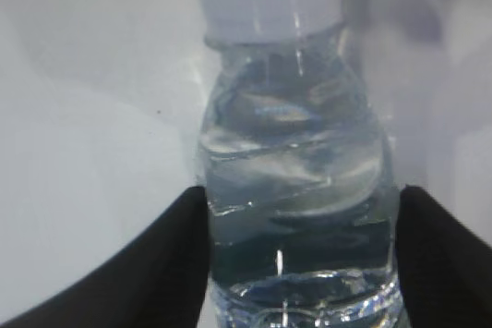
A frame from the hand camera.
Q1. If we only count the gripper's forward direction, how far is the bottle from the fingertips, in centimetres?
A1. ~1.5cm

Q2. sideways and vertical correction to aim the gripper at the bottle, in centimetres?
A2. left: 0.1cm, up: 2.7cm

